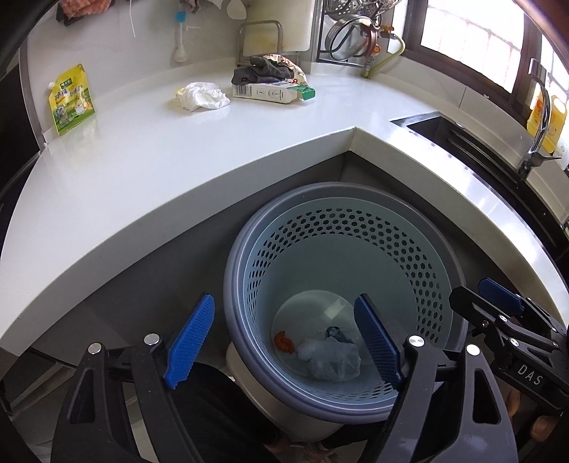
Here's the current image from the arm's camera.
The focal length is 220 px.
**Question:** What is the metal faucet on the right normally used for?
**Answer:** It is used to supply running water at the sink.

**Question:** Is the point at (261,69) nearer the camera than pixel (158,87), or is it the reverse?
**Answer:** The nearer to the camera, of the point at (261,69) and pixel (158,87), is the point at (261,69).

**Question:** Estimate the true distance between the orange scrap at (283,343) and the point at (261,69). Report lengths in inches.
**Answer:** Straight-line distance, the orange scrap at (283,343) to the point at (261,69): 18.3in.

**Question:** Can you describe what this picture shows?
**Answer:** A robot gripper with blue-tipped fingers is over a round bin holding a little rubbish, below a white kitchen counter with a sink and some wrappers on it.

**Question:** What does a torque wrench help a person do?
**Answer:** It helps them tighten a bolt or nut to a set tightness.

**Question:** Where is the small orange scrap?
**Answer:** It is inside the round bin, near the crumpled pale plastic.

